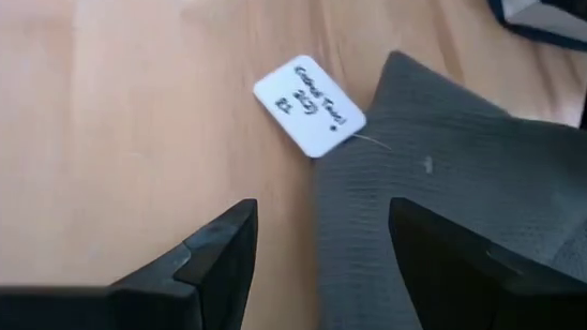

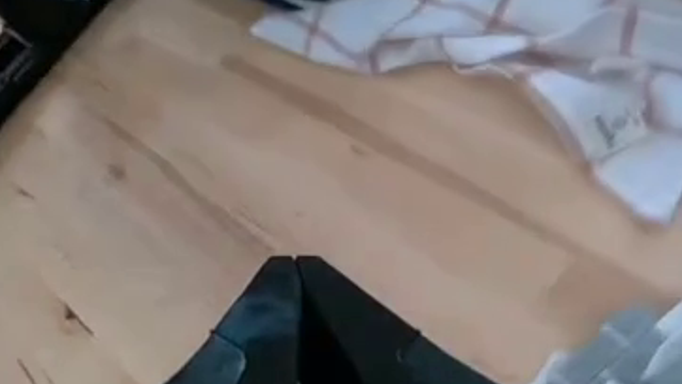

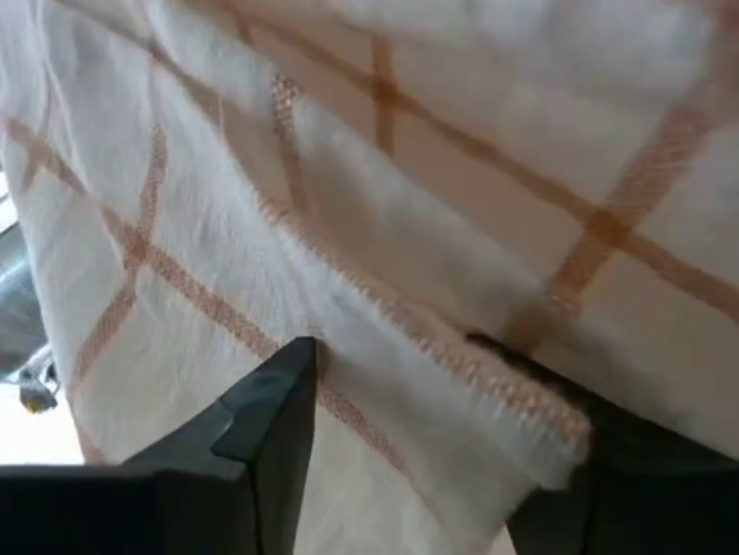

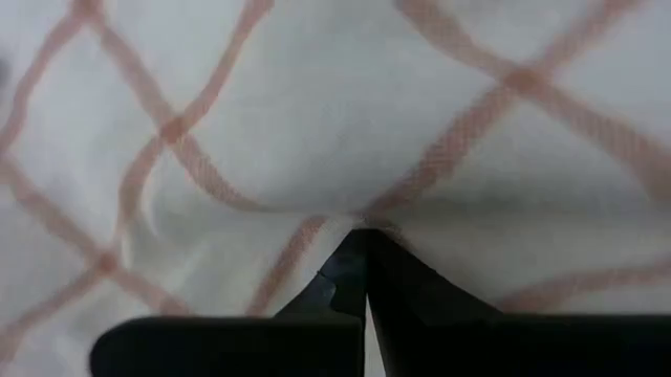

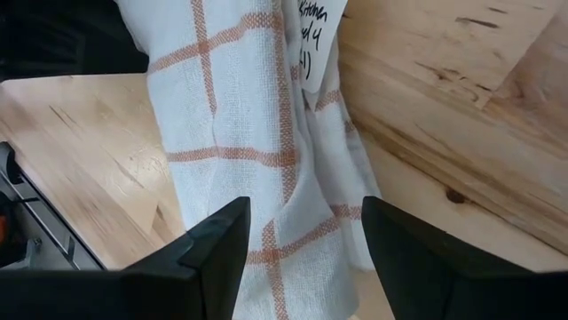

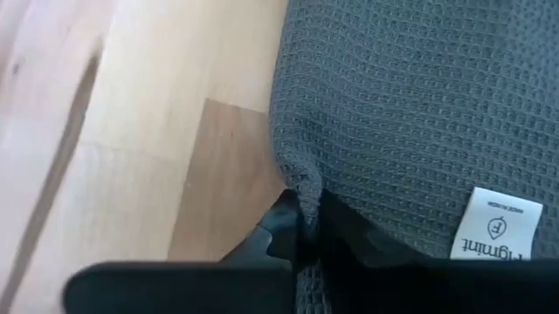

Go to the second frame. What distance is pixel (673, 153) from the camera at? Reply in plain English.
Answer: The z-distance from the camera to pixel (673, 153) is 35.9 centimetres.
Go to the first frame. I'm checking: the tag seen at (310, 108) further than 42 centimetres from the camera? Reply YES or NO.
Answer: NO
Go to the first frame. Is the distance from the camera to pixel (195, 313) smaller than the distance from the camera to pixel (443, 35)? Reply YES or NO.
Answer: YES
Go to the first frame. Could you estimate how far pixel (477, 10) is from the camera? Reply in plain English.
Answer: The z-distance from the camera to pixel (477, 10) is 27.7 centimetres.
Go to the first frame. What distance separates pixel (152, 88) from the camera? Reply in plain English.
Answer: Pixel (152, 88) sits 14.7 centimetres from the camera.
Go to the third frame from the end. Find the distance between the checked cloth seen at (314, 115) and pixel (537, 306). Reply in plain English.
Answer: Between the checked cloth seen at (314, 115) and pixel (537, 306), the distance is 8.6 centimetres.
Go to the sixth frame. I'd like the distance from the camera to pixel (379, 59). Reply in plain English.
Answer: Pixel (379, 59) has a depth from the camera of 11.6 centimetres.
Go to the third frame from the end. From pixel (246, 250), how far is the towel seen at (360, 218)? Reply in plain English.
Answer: The estimated distance from the towel seen at (360, 218) to pixel (246, 250) is 4.2 centimetres.
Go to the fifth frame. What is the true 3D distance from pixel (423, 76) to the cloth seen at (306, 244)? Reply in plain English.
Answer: distance from pixel (423, 76) to the cloth seen at (306, 244) is roughly 9.2 centimetres
